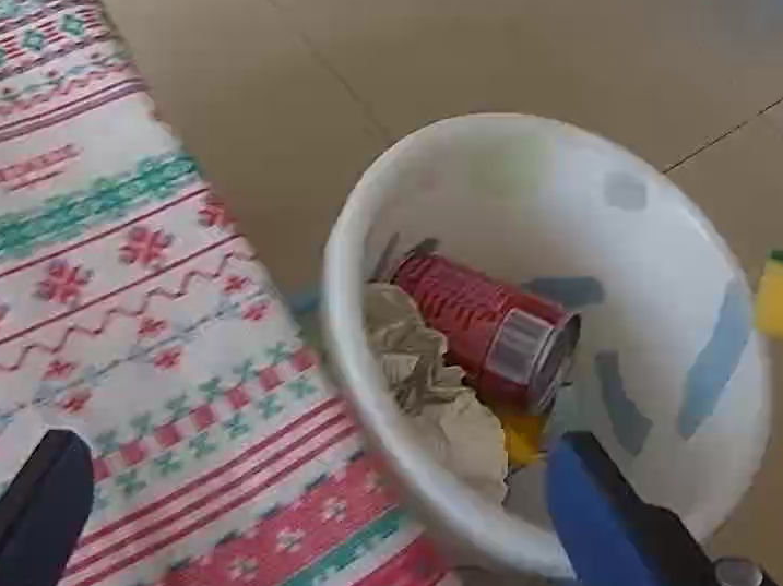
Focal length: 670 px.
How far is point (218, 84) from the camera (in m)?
0.679
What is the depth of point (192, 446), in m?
0.177
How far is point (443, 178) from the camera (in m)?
0.281
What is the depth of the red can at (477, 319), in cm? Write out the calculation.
Actual size: about 4.3 cm
Opposite edges: (457, 365), (497, 279)
Apparent size = sqrt((497 - 457)^2 + (365 - 279)^2) = 95 px
Distance from the camera = focal length * actual size / apparent size = 670 * 4.3 / 95 = 30.3 cm
